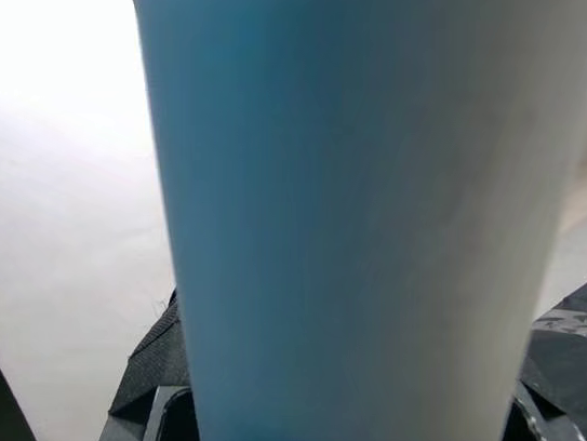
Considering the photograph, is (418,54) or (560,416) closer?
(418,54)

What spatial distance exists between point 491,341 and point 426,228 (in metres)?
0.021

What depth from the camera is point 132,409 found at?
0.212 feet

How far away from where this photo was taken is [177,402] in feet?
0.209

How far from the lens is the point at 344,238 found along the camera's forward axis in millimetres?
49

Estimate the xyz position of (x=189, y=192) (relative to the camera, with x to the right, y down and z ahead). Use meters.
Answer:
(-0.013, -0.003, 0.053)

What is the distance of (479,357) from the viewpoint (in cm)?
5.9

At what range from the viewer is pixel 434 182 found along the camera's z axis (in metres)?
0.047

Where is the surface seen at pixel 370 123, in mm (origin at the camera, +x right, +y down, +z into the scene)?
(8, -10, 45)

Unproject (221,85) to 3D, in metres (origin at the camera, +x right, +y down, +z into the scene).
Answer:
(-0.008, -0.014, 0.046)

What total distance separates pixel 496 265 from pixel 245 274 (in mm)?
30

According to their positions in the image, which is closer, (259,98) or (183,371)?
(259,98)

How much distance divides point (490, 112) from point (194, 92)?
0.032 meters

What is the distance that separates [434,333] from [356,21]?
0.037 m

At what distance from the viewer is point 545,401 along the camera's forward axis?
70 millimetres

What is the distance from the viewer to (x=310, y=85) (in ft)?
0.145

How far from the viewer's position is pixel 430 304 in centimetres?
5.3

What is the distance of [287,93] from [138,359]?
55mm

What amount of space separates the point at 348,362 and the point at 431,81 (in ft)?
0.112

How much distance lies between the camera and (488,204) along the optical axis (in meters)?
0.050

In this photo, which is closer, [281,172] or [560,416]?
[281,172]
